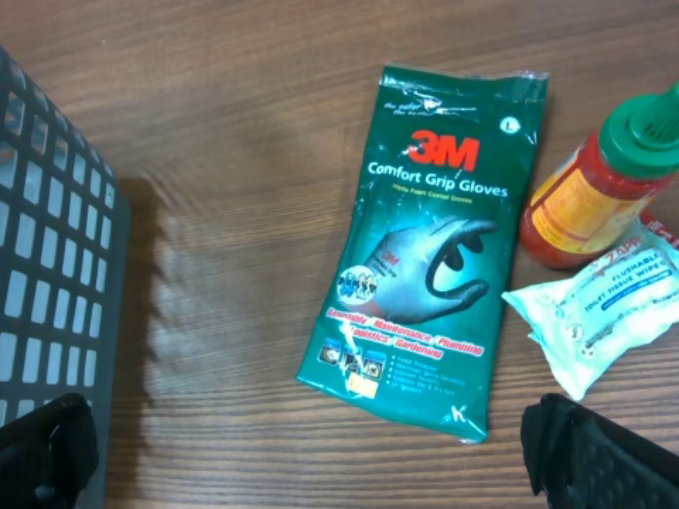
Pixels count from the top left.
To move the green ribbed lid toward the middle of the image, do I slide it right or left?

left

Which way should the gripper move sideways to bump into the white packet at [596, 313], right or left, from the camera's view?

right

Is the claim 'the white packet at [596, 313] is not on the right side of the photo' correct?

no

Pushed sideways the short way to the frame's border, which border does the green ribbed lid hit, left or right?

right

